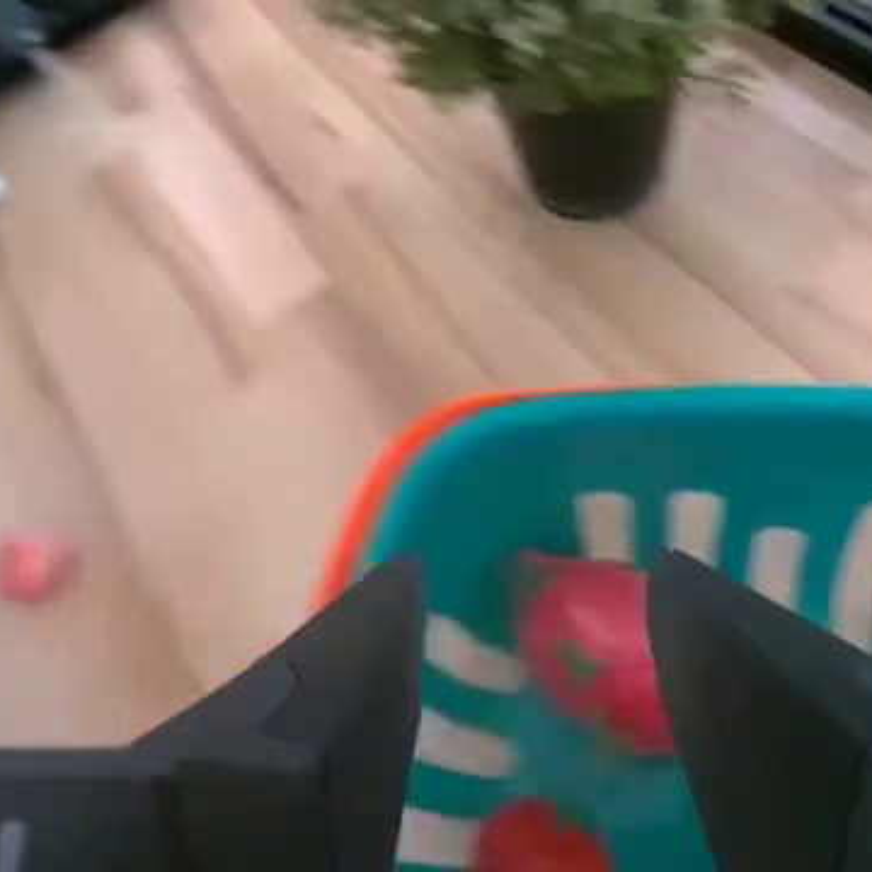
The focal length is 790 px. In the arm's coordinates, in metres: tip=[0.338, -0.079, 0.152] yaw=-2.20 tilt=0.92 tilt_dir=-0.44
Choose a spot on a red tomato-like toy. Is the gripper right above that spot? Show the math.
Red tomato-like toy: at (584, 638)
Where the gripper would land: (622, 735)
Offset right in the picture ≈ -0.007 m
Offset up in the picture ≈ 0.025 m
Picture right, in the arm's axes = (cos(yaw), sin(yaw)) = (cos(-2.20), sin(-2.20)) = (-0.589, -0.808)
Picture up, in the arm's axes = (-sin(yaw), cos(yaw)) = (0.808, -0.589)
Move = offset right × picture right + offset up × picture up = -0.007 × (-0.589, -0.808) + 0.025 × (0.808, -0.589) = (0.024, -0.009) m
New position = tip + move = (0.338, -0.079) + (0.024, -0.009) = (0.362, -0.088) m
Length of the move = √(0.024² + (-0.009)²) = 0.026 m
Lined up (within 0.02 m)? 0.026 ≥ 0.02, so no
